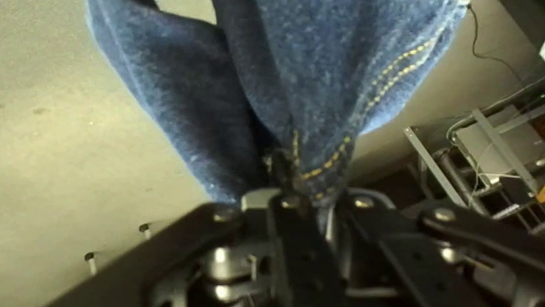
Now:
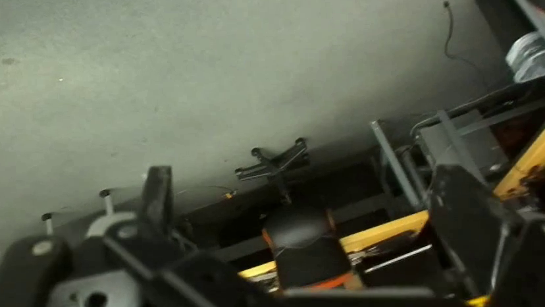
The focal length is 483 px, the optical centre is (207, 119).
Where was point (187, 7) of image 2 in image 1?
hidden
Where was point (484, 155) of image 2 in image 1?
[527, 150]
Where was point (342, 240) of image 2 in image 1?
hidden
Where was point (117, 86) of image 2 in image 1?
[146, 123]
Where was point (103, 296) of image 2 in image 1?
on the gripper
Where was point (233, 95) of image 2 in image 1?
hidden
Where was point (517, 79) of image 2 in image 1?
out of view
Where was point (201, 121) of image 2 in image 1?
hidden
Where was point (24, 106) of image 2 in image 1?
[58, 152]
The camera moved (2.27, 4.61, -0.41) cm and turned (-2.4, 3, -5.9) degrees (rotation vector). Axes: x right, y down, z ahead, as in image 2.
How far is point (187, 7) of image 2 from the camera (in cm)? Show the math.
Same point in image 1: hidden, so can't triangulate
Depth ≈ 216.4 cm
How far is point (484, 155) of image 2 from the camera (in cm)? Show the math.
Same point in image 1: (527, 150)
Lens distortion: small
Corrected for the turn = (527, 150) rotated by (2.4, -3, 5.9) degrees = (487, 159)
Parallax in y = 159 - 155 = 4 px, too small to triangulate
Depth ≈ 363.1 cm
